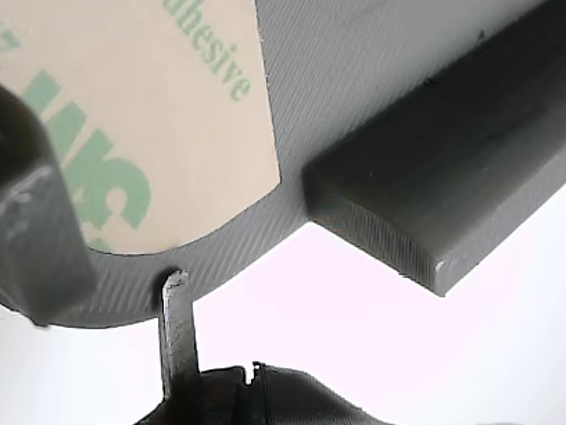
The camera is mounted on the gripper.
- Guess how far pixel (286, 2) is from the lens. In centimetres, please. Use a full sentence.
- From the viewpoint of this photo, pixel (286, 2) is 10.1 cm away.
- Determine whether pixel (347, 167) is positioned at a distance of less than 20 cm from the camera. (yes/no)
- Yes
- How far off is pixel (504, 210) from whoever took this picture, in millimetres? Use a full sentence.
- From where the picture was taken, pixel (504, 210) is about 113 mm away.
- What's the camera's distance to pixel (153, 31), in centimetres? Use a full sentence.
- From the viewpoint of this photo, pixel (153, 31) is 8.9 cm away.
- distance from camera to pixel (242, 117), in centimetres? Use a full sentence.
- The depth of pixel (242, 117) is 10.3 cm.
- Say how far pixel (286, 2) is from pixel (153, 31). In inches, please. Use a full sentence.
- The Euclidean distance from pixel (286, 2) to pixel (153, 31) measures 0.7 in.
